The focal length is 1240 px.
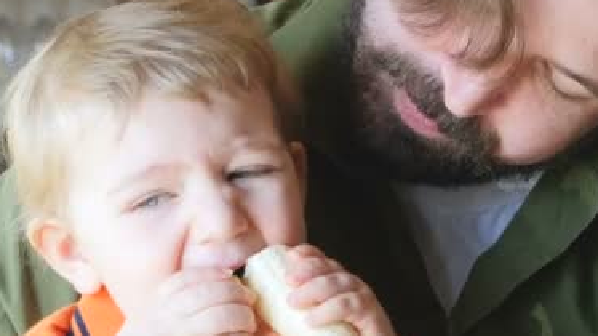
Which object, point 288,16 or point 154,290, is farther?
point 288,16

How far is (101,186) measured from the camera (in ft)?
3.53

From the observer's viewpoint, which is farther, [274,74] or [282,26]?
[282,26]

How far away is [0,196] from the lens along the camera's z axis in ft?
4.29

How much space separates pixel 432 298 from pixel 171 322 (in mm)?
383

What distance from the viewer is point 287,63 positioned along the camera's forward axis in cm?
135

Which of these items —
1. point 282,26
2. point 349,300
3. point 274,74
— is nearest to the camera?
point 349,300

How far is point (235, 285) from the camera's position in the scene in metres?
1.00

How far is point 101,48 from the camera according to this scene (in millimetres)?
1128

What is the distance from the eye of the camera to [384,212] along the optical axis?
1.33m

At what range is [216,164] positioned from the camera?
41.8 inches

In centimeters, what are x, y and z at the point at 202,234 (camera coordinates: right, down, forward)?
(-8, 6, 103)

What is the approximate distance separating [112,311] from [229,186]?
176 millimetres

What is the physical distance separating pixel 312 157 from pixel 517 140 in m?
0.23

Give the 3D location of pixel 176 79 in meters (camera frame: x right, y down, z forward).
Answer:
(-0.11, -0.08, 1.09)

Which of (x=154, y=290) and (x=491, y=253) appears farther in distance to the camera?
(x=491, y=253)

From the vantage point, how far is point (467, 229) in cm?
133

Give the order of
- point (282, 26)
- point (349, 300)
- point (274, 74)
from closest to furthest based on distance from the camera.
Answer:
point (349, 300) → point (274, 74) → point (282, 26)

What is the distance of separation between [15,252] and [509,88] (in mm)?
529

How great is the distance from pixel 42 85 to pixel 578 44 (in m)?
0.50

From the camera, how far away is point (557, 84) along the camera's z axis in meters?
1.18

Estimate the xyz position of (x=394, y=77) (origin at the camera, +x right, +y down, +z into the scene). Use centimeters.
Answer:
(10, -9, 127)

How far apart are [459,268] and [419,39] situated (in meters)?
0.26
